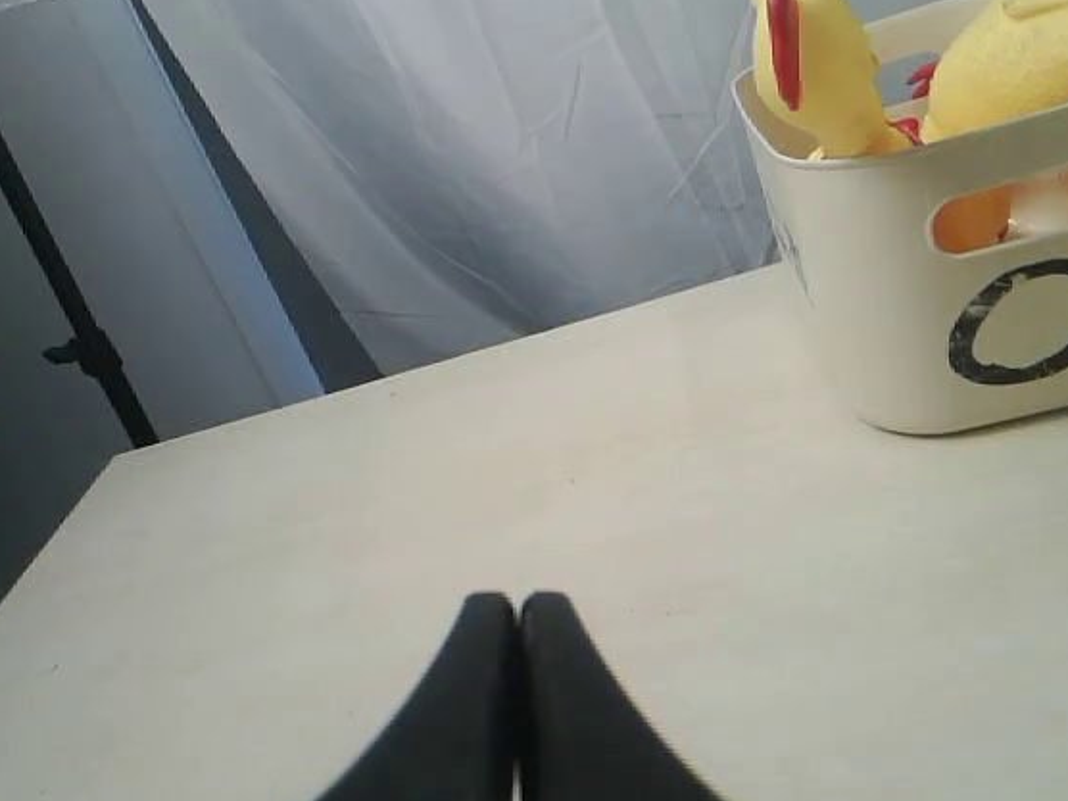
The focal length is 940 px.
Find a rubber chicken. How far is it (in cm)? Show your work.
Position in the image: (817, 66)
Opposite edges: (763, 99), (871, 49)
Size in the image = √((871 - 763)² + (99 - 49)²) = 119 px
Real size ≈ 3.9 cm
Depth = focal length · real size / size in the image = 940 · 3.9 / 119 = 30.8 cm
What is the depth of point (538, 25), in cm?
76.3
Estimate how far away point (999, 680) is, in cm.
32.7
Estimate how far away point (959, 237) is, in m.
0.47
